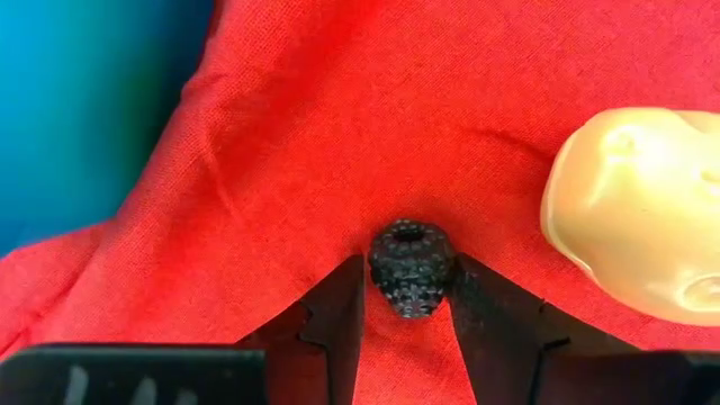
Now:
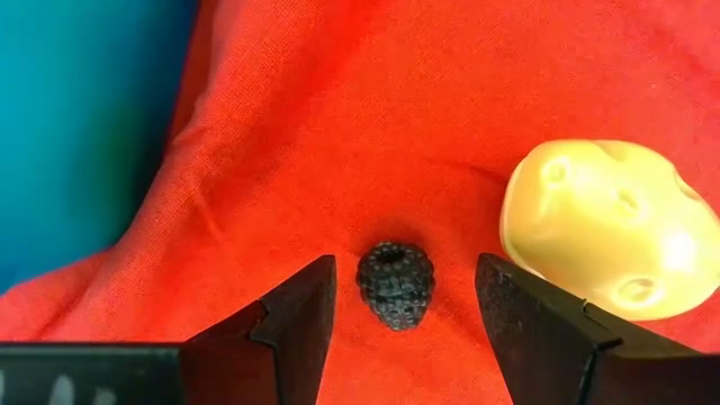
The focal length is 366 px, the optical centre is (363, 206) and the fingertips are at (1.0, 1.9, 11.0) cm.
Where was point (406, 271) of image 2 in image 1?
[425, 253]
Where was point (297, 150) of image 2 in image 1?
[320, 107]
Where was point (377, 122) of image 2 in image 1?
[408, 81]
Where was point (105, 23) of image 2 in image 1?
out of view
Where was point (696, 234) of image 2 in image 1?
out of view
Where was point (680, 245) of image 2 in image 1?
out of view
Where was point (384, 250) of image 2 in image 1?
[401, 228]
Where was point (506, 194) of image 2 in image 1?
[553, 170]
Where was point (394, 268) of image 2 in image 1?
[412, 248]
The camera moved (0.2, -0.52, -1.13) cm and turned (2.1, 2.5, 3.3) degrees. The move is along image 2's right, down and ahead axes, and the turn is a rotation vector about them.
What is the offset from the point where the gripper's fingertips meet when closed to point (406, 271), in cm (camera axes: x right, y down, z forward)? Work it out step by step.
Same point in image 1: (425, 253)
Lens distortion: small
Corrected for the turn = (425, 253) rotated by (-2.1, -2.5, -3.3) degrees = (412, 263)
Disparity in y = 263 - 271 = -8 px, too small to triangulate
Depth: about 11.2 cm
Right of the camera = (x - centre x) * depth / focal length = (406 - 363) * 11.2 / 366 = 1.3 cm
Down from the camera = (y - centre y) * depth / focal length = (271 - 206) * 11.2 / 366 = 2.0 cm
From the fingertips = (right, down, depth) - fingertips = (1.3, 2.0, 11.2) - (1.0, 1.9, 11.0) = (0.3, 0.1, 0.2) cm
Between the fingers? yes
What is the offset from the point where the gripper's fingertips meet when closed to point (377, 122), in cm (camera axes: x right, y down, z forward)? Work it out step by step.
Same point in image 1: (408, 81)
Lens distortion: small
Corrected for the turn = (408, 81) rotated by (-2.1, -2.5, -3.3) degrees = (385, 94)
Disparity in y = 94 - 122 = -28 px
Pixels from centre = 94 - 206 = -112 px
Depth = (focal length * move down - pixels from centre * move ahead) / disparity = (366 * (-0.52) - (-112) * (-1.13)) / (-28) = (-190.32 - 126.56) / (-28) = -316.88 / (-28) = 11.3 cm
Right of the camera = (x - centre x) * depth / focal length = (377 - 363) * 11.3 / 366 = 0.4 cm
Down from the camera = (y - centre y) * depth / focal length = (122 - 206) * 11.3 / 366 = -2.6 cm
From the fingertips = (right, down, depth) - fingertips = (0.4, -2.6, 11.3) - (1.0, 1.9, 11.0) = (-0.6, -4.5, 0.3) cm
Between the fingers? no
